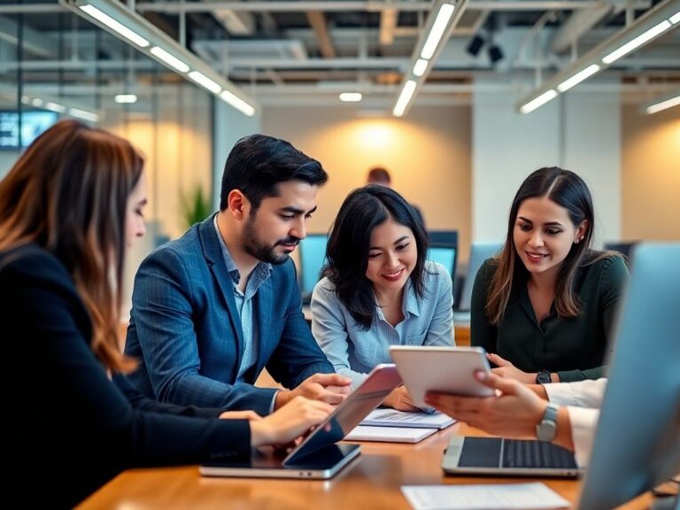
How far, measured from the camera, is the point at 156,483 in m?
1.81

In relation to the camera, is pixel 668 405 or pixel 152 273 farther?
pixel 152 273

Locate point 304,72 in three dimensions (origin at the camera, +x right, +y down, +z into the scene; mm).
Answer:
(-488, -2497, 12670)

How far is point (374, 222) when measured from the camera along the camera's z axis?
9.59 ft

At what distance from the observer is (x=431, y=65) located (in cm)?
655

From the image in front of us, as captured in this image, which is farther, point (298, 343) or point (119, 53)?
point (119, 53)

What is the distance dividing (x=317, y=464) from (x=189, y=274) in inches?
30.9

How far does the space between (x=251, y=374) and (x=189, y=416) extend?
2.11ft

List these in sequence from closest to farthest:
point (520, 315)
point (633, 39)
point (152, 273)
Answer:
point (152, 273)
point (520, 315)
point (633, 39)

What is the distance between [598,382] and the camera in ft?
7.29

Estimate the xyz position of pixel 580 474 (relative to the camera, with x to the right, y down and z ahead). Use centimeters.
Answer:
(48, 44, 182)

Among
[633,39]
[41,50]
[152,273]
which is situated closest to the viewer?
[152,273]

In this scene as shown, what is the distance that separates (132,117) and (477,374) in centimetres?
790

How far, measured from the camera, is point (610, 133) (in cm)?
1115

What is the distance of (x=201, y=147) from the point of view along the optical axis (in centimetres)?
1216

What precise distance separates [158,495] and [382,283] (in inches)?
53.8

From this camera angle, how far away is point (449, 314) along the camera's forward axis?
3097 millimetres

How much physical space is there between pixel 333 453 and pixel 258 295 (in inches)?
32.6

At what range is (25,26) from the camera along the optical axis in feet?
22.2

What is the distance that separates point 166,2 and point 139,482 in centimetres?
738

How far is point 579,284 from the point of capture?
2.91 metres

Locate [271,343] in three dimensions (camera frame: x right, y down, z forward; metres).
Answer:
(-0.20, 0.26, 2.78)

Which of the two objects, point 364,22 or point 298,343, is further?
point 364,22
